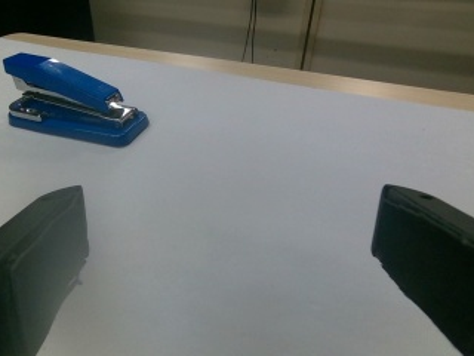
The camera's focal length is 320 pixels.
would the blue stapler be more than 4 centimetres across
Options: Yes | No
-> Yes
What's the distance from my viewpoint to the blue stapler?
Options: 15.5 centimetres | 8.5 centimetres | 28.5 centimetres | 4.6 centimetres
-> 28.5 centimetres
